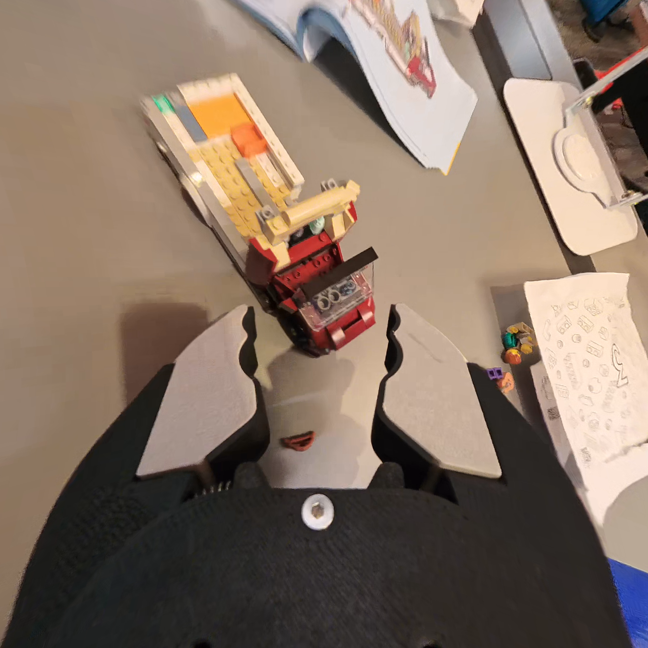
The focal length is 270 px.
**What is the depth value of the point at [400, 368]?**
0.088 meters

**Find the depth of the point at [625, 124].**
2.329 meters

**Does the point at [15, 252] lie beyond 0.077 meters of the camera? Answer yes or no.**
yes

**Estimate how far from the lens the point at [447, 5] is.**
0.289 meters

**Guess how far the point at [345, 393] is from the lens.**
0.195 meters

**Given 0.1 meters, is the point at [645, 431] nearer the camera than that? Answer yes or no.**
no

